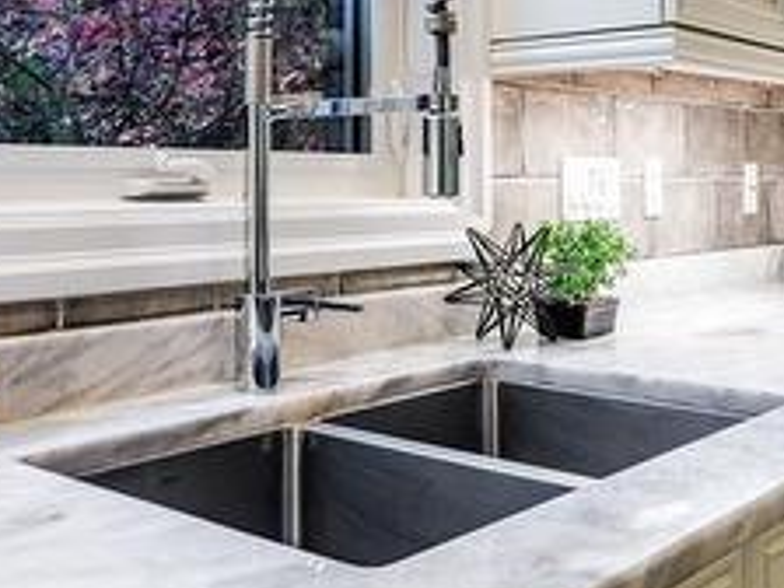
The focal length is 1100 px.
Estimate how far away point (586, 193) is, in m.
1.93
